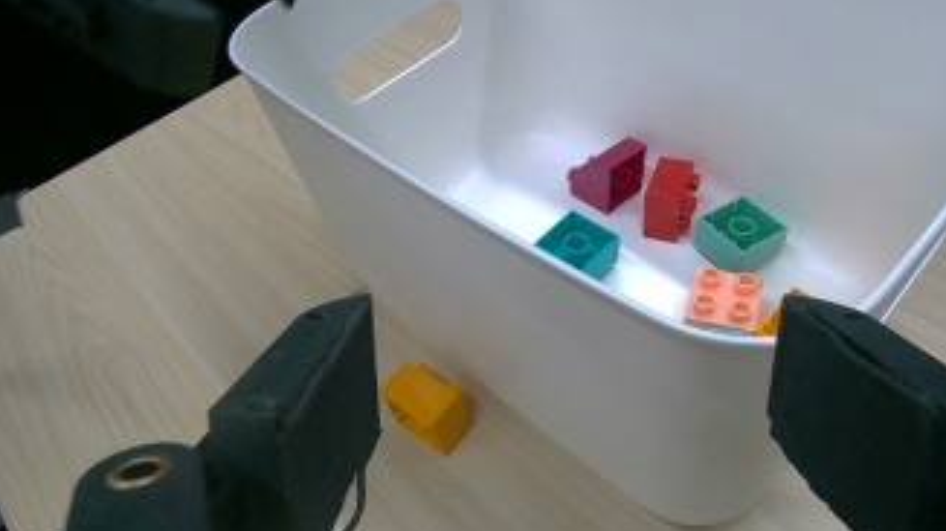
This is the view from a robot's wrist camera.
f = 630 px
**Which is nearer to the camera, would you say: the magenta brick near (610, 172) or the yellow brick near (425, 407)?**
It's the yellow brick.

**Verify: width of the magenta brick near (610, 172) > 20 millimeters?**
Yep

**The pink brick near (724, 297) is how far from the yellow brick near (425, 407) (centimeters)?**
They're about 14.4 centimeters apart.

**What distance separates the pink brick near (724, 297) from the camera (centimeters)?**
Approximately 29.2 centimeters.

